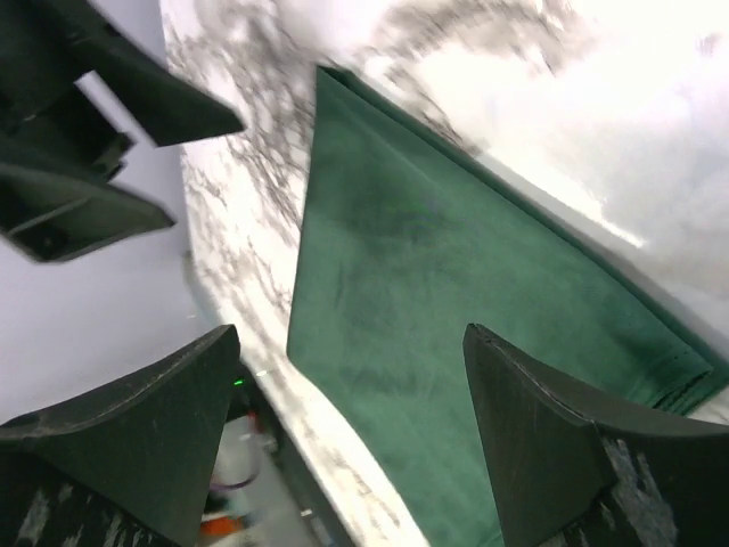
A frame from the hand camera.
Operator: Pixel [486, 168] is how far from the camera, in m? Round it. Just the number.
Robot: 0.19
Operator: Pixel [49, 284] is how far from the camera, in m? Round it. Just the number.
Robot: 0.68
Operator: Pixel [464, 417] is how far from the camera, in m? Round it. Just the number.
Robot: 0.25
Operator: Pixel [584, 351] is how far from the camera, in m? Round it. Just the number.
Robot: 0.17
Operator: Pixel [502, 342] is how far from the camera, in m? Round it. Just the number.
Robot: 0.12
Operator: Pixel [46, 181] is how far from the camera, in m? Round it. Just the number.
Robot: 0.18
